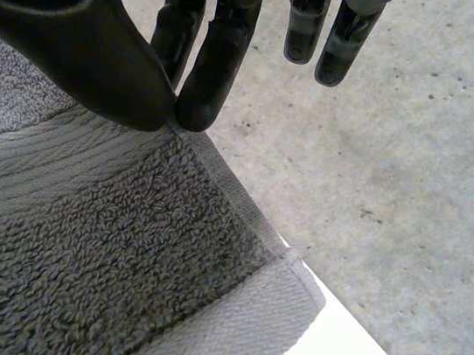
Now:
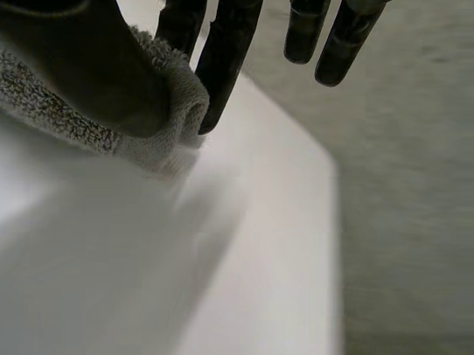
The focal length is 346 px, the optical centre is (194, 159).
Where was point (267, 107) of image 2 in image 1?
[356, 340]
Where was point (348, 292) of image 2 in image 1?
out of view
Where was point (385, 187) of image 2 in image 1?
out of view
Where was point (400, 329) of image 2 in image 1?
out of view
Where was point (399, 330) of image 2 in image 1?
out of view
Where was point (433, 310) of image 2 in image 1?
out of view
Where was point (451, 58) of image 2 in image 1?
out of view
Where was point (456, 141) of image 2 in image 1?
out of view
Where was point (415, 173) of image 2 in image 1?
out of view
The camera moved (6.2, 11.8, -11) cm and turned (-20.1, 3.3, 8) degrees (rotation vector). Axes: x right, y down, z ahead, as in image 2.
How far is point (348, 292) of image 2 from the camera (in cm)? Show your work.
In image 1: out of view, so can't triangulate
Estimated depth ≈ 69.0 cm
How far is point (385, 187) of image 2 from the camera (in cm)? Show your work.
In image 1: out of view, so can't triangulate
Estimated depth ≈ 59.0 cm
